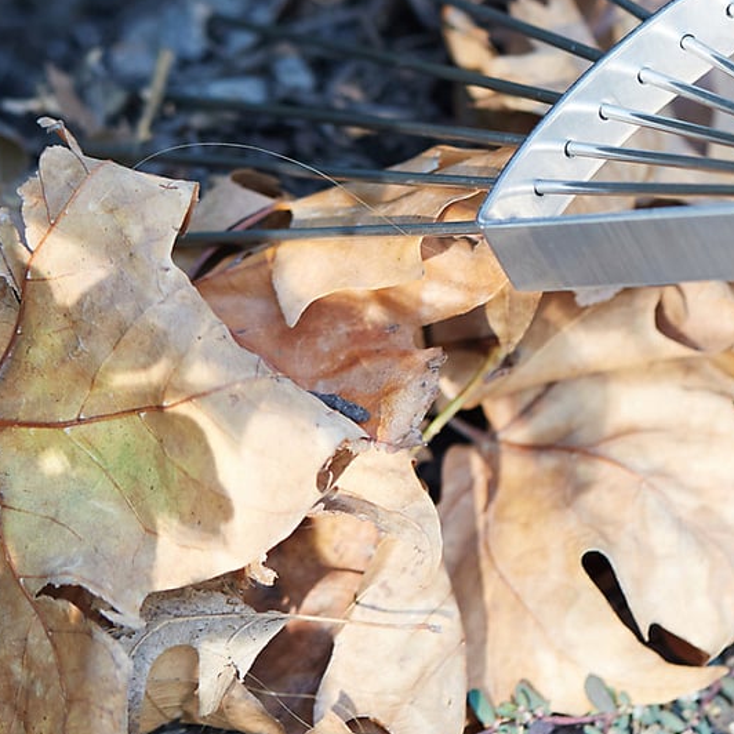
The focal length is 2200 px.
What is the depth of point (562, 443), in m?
0.529
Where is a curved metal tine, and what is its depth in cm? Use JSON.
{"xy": [349, 120], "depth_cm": 53.4}
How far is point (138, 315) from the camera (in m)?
0.473
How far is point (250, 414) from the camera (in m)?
0.463
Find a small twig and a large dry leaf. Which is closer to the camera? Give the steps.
Small twig: at (155, 93), depth ≈ 58.5 cm
Large dry leaf: at (696, 346), depth ≈ 52.4 cm
Depths: 52.4 < 58.5
Closer to the camera: large dry leaf
